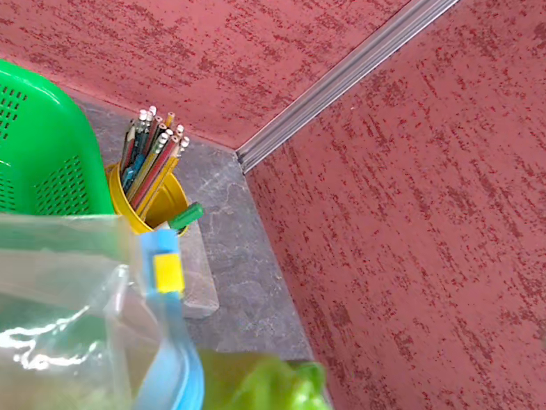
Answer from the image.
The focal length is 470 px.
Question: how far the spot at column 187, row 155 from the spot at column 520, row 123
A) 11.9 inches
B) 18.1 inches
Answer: B

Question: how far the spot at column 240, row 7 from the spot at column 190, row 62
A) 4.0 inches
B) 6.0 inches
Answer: A

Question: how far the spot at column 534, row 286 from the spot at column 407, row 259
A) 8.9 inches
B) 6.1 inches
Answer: B

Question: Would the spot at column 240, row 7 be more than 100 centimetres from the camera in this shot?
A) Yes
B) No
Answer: B

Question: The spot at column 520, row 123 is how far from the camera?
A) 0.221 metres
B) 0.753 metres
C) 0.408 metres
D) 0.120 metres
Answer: B

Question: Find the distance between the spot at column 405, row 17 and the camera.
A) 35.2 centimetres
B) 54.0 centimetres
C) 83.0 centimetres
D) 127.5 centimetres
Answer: C

